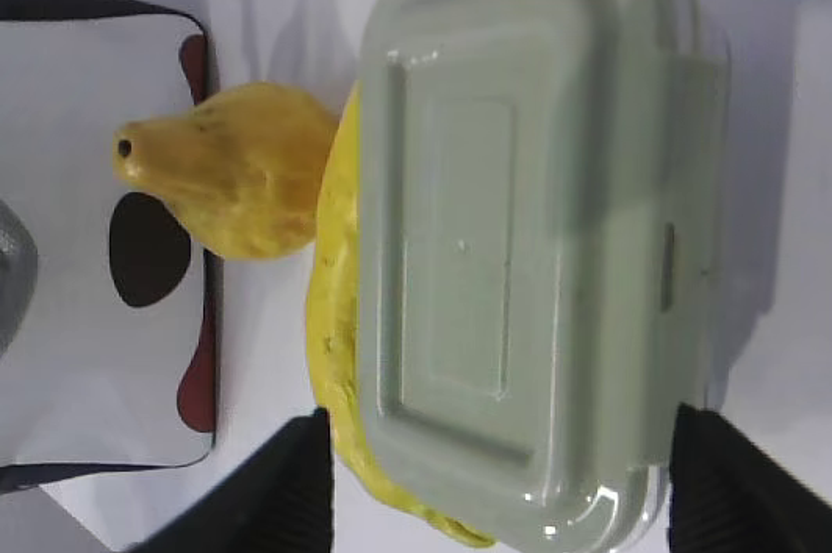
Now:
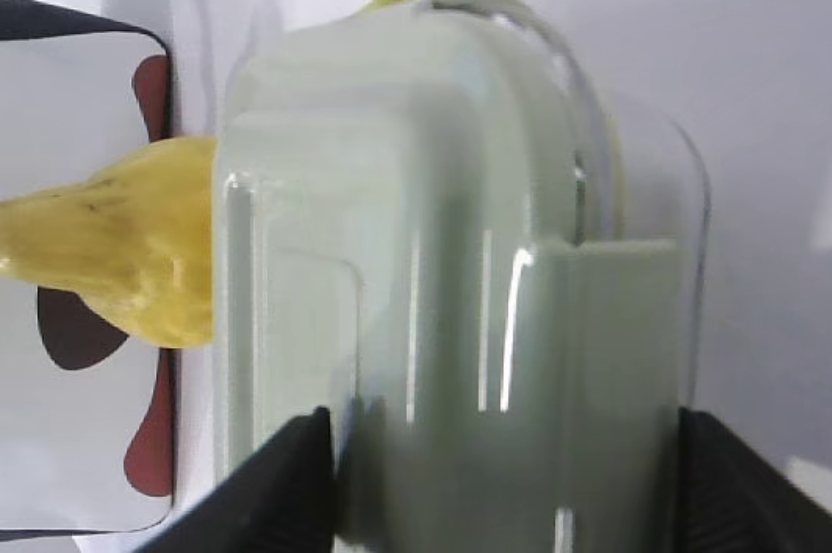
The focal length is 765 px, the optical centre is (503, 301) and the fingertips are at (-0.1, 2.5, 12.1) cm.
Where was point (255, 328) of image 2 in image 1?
[409, 178]
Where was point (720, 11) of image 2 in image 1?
out of view
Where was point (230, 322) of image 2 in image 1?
[386, 175]
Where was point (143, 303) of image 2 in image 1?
[239, 212]
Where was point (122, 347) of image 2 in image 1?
[179, 287]
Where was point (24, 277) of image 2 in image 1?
[151, 183]
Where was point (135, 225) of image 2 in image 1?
[236, 143]
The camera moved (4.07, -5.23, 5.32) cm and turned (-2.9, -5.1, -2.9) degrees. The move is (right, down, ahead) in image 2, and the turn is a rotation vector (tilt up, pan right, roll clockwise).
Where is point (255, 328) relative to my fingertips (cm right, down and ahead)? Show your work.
In image 1: (409, 178)
Lens distortion: small
Without the rotation = (409, 178) rotated by (2.9, 5.1, 2.9) degrees = (484, 136)
Shift in x = 484 − 255 = 229 px
Pixels from centre = 484 − 503 = -19 px
Depth = (focal length × move right − pixels from centre × move ahead) ÷ shift = (765 × 4.07 − (-19) × 5.32) ÷ 229 = (3113.55 − (-101.08)) ÷ 229 = 3214.63 ÷ 229 = 14.0 cm
Right of the camera = (x − centre x) × depth ÷ focal length = (255 − 503) × 14.0 ÷ 765 = -4.5 cm
Down from the camera = (y − centre y) × depth ÷ focal length = (328 − 301) × 14.0 ÷ 765 = 0.5 cm
From the fingertips = (right, down, depth) − fingertips = (-4.5, 0.5, 14.0) − (-0.1, 2.5, 12.1) = (-4.4, -2.0, 1.9) cm
Is that point where the fingertips would close? no
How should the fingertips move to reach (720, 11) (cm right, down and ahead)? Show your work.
In image 1: out of view, so can't triangulate
Estimated depth ≈ 13.1 cm
Right of the camera = (x − centre x) × depth ÷ focal length = (720 − 503) × 13.1 ÷ 765 = 3.7 cm
Down from the camera = (y − centre y) × depth ÷ focal length = (11 − 301) × 13.1 ÷ 765 = -5.0 cm
From the fingertips = (right, down, depth) − fingertips = (3.7, -5.0, 13.1) − (-0.1, 2.5, 12.1) = (3.8, -7.5, 1.0) cm
Is that point where the fingertips would close? no
